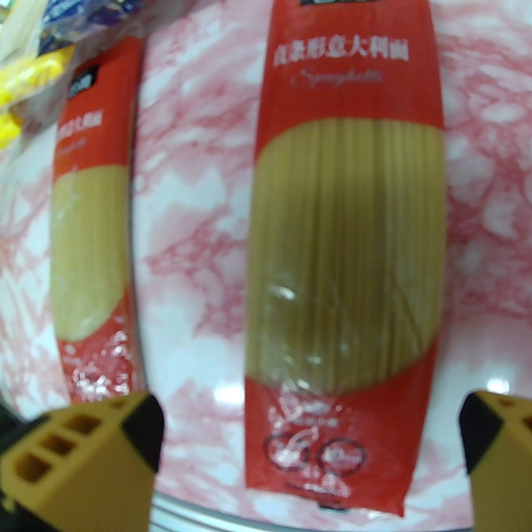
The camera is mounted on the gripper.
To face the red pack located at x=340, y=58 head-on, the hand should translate 1.0 centimetres to the right and 9.8 centimetres up.
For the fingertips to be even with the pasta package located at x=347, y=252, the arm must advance 6.0 centimetres.
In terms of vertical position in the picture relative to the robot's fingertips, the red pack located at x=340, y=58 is further up.
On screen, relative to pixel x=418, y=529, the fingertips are higher.
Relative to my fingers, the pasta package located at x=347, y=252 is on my right.
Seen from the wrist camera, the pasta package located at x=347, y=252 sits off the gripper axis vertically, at 2.4 centimetres up.
